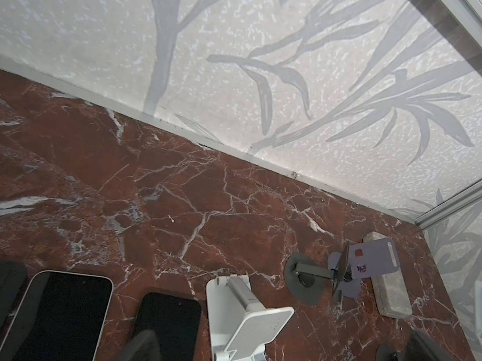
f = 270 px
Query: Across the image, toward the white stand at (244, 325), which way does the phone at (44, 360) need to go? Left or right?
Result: Right.
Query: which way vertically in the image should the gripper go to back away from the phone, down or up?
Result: Up.
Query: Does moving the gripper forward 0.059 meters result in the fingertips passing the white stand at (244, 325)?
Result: No.
